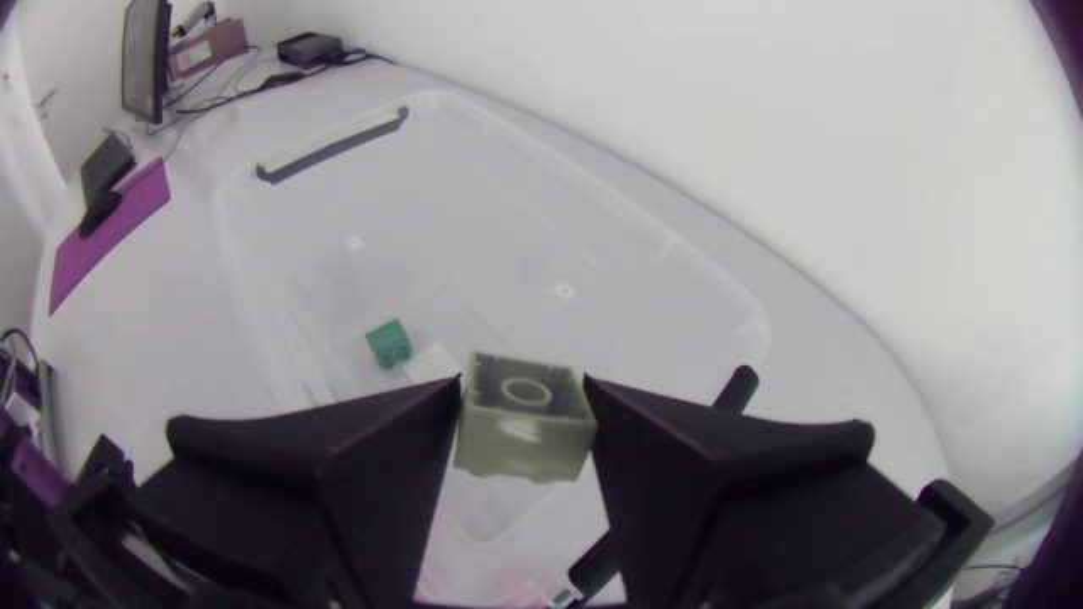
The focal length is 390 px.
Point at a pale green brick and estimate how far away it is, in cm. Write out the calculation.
Location: (527, 415)
Edge pixels: (462, 411), (595, 429)
Size in the image = √((595 − 462)² + (429 − 411)²) = 134 px
True size ≈ 3.6 cm
Distance from the camera = focal length × true size ÷ size in the image = 390 × 3.6 ÷ 134 = 10.5 cm
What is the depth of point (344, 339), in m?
0.320
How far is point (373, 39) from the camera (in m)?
0.744
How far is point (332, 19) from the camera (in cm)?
78.6
